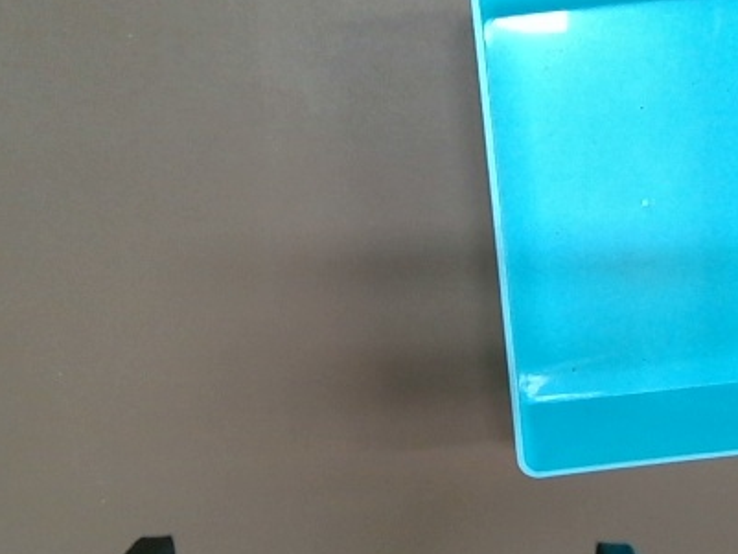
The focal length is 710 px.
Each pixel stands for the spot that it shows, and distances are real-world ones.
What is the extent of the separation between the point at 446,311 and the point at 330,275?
0.093m

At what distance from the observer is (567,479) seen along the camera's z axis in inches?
22.35

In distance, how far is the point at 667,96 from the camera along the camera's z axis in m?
0.497

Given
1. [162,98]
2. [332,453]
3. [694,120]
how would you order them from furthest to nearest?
[332,453] > [162,98] > [694,120]

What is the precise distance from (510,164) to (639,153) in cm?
9.5

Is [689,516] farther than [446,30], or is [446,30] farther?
[689,516]

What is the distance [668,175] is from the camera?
50.9 centimetres

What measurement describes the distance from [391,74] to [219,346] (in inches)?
9.73

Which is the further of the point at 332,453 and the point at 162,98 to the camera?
the point at 332,453

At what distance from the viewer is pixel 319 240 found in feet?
1.794

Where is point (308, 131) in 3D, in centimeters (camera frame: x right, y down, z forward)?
(-4.3, -10.6, 53.1)

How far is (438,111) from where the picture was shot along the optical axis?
20.38 inches

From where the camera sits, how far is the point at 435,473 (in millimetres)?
578

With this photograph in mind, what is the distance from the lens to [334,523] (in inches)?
23.50

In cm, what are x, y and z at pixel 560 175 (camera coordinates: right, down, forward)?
(14.1, -7.5, 51.7)

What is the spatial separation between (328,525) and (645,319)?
311 mm

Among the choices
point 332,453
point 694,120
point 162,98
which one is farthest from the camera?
point 332,453

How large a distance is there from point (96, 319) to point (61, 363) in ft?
0.161

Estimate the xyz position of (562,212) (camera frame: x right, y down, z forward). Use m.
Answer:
(0.145, -0.048, 0.523)

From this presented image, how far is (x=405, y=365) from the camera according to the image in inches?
22.08

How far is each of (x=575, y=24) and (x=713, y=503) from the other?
0.397 meters

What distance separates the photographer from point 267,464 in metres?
0.591

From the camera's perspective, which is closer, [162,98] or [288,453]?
[162,98]
